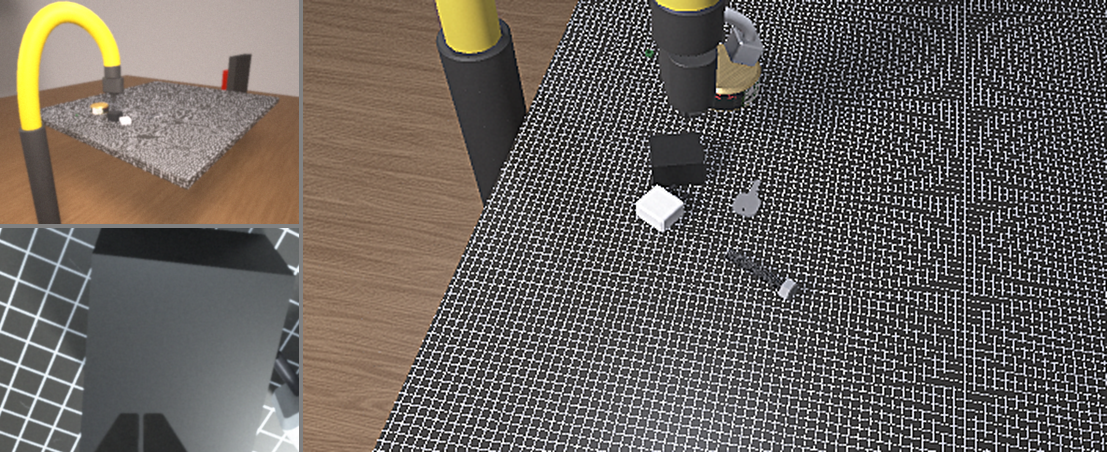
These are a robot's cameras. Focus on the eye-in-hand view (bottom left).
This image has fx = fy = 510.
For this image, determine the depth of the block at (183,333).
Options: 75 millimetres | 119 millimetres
119 millimetres
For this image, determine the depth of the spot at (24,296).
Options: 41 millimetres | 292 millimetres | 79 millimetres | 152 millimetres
152 millimetres
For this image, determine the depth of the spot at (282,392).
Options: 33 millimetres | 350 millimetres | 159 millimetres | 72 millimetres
159 millimetres
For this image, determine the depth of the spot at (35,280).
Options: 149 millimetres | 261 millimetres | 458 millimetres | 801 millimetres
149 millimetres
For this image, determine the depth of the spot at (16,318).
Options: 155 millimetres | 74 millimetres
155 millimetres
